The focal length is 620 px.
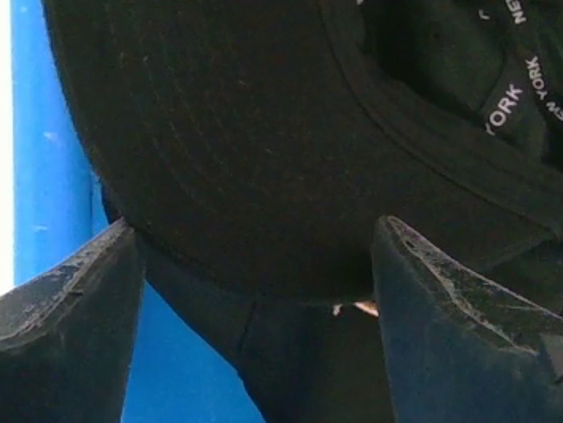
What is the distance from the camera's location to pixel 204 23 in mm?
146

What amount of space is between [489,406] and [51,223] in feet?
0.365

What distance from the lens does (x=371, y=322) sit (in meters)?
0.217

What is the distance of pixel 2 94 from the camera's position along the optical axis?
0.828 ft

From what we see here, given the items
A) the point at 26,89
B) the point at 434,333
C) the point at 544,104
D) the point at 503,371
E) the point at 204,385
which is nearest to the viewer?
the point at 503,371

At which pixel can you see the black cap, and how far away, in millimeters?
(231, 46), 149 millimeters

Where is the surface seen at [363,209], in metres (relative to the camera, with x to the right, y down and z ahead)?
(0.021, -0.001, 0.163)

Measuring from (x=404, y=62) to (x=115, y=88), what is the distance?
9.4 centimetres

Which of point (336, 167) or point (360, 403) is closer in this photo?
point (336, 167)

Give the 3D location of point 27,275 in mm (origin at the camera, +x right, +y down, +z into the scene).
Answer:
(-63, 16, 153)

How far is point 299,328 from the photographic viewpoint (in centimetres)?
22.5

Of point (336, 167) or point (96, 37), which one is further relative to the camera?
point (336, 167)

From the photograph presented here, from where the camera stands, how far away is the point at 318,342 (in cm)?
22.2

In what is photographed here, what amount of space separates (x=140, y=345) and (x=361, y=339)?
10.7 cm

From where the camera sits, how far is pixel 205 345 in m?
0.285

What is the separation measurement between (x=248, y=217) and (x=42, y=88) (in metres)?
0.059

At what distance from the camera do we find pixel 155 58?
0.141 metres

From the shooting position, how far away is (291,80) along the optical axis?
155mm
